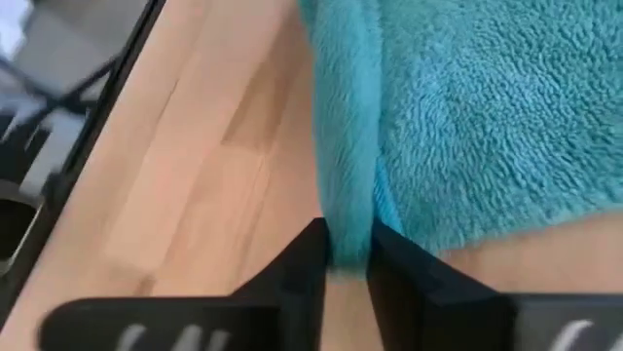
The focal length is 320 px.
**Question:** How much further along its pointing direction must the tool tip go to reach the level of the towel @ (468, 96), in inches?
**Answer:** 0.8 in.

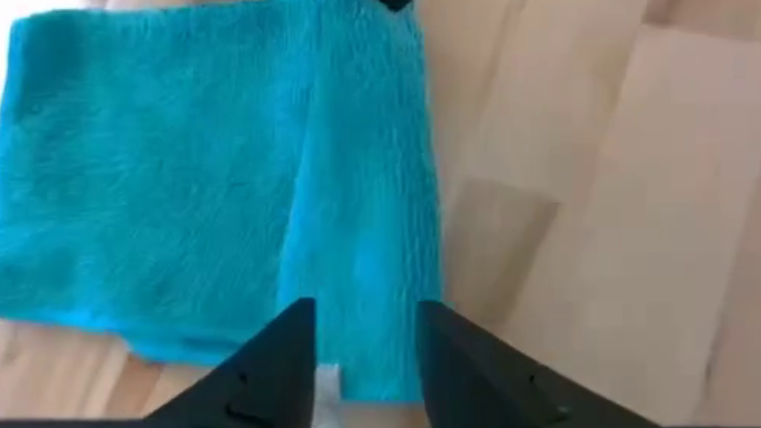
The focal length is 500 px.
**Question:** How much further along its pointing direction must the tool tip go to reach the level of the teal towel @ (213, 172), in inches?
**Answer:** 3.1 in.

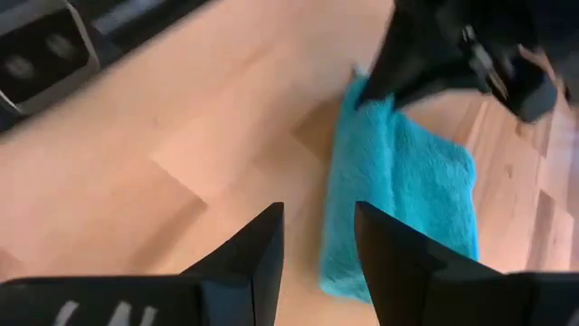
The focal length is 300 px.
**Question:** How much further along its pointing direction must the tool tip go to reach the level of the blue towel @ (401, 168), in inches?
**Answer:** 4.1 in.

